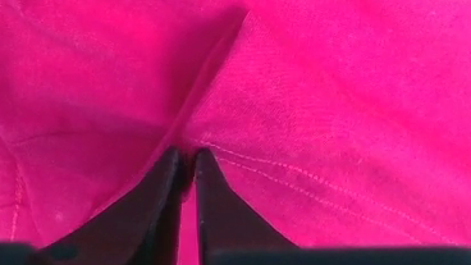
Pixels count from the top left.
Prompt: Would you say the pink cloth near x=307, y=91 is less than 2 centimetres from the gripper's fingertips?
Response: no

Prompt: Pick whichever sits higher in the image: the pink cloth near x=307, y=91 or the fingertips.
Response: the pink cloth near x=307, y=91

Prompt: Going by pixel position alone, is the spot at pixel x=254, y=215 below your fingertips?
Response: yes

